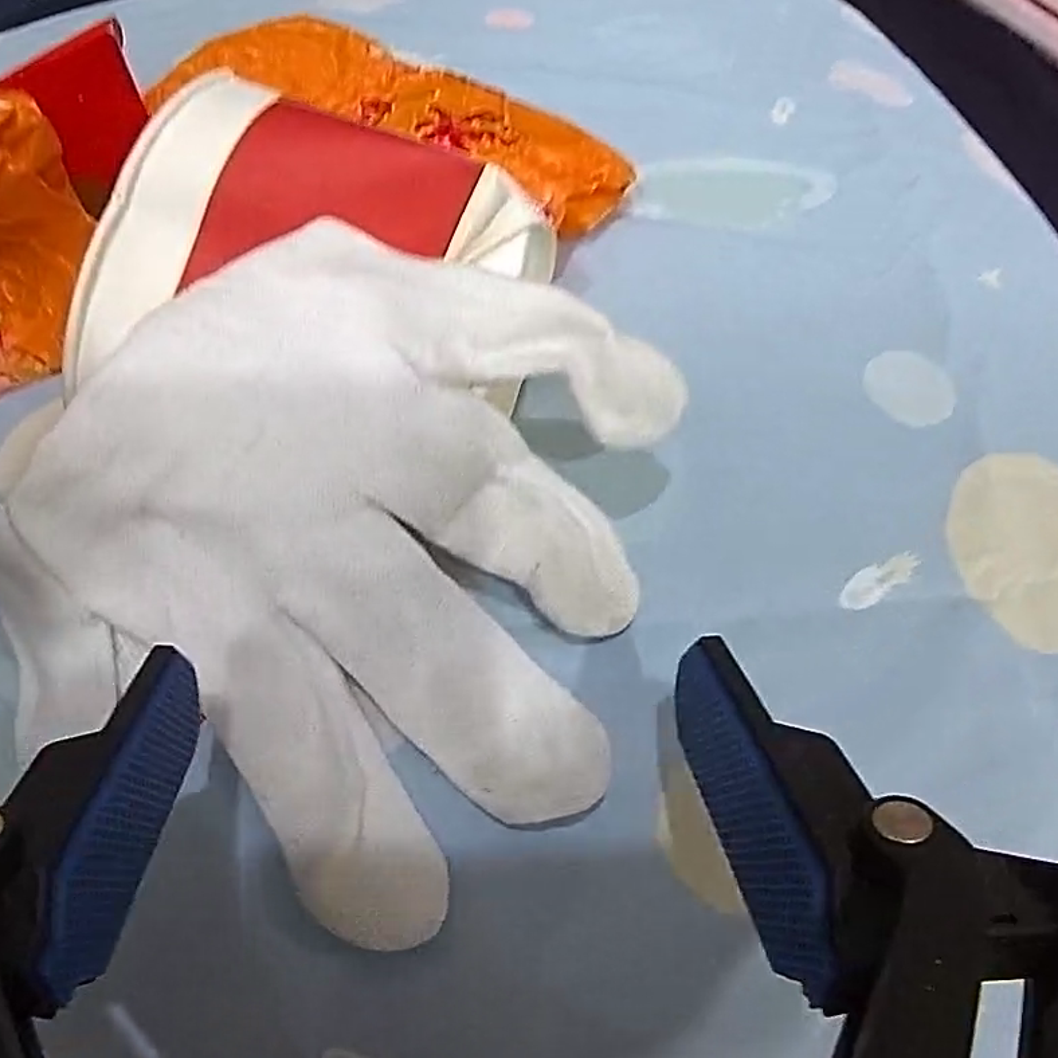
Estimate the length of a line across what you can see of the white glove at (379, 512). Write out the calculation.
True size ≈ 9.7 cm
Endpoints: (232, 761), (518, 279)
Size in pixels = √((518 - 232)² + (761 - 279)²) = 560 px
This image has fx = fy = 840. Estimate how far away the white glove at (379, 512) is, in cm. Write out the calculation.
Depth = focal length · true size / size in pixels = 840 · 9.7 / 560 = 14.5 cm
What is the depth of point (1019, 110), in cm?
42.4
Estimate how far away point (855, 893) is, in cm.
6.5
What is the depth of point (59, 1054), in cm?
10.1
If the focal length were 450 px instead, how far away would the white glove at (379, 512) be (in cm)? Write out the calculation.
Depth = focal length · true size / size in pixels = 450 · 9.7 / 560 = 7.8 cm
